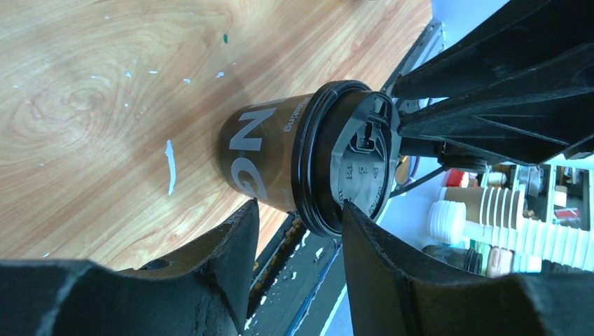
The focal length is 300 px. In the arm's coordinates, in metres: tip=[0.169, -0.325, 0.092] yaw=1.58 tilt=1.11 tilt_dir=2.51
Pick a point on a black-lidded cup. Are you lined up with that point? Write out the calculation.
Black-lidded cup: at (308, 146)
Going straight down, the gripper lands at: (299, 206)
Error right in the image ≈ -0.002 m
Error up in the image ≈ 0.029 m
Image right, in the arm's axes = (cos(yaw), sin(yaw)) = (cos(1.58), sin(1.58)) = (-0.009, 1.000)
Image up, in the arm's axes = (-sin(yaw), cos(yaw)) = (-1.000, -0.009)
Move = error right × image right + error up × image up = -0.002 × (-0.009, 1.000) + 0.029 × (-1.000, -0.009) = (-0.029, -0.002) m
Target = tip + move = (0.169, -0.325) + (-0.029, -0.002) = (0.140, -0.327) m
Length of the move = √((-0.029)² + (-0.002)²) = 0.029 m
Lined up (within 0.02 m)? 0.029 ≥ 0.02, so no
